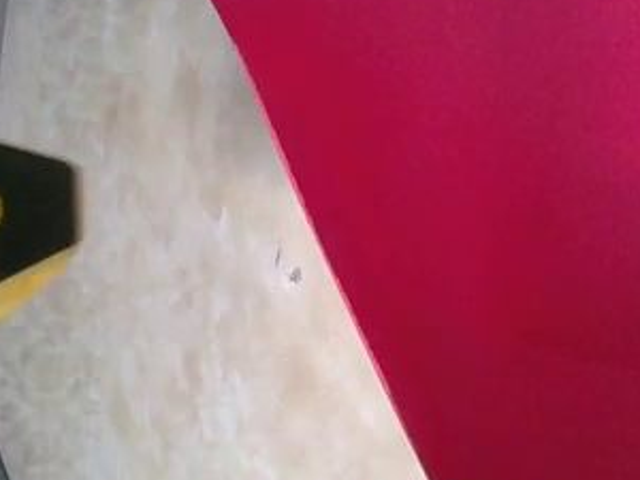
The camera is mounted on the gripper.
Report the depth value at point (636,421).
Answer:
0.103 m.
Would you say point (199,336) or point (478,30) is farther from the camera?
Answer:
Point (199,336).
I'd like the distance from the camera to point (122,1).
Answer:
0.329 m.
Let me know the depth of point (609,124).
Answer:
0.109 m.
farther from camera: point (361,310) or point (568,284)?
Answer:
Point (361,310).
